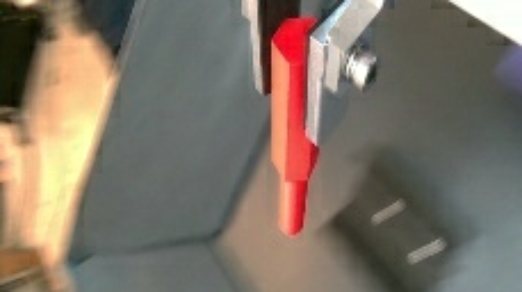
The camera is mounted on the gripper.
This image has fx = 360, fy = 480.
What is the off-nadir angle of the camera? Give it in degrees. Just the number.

40

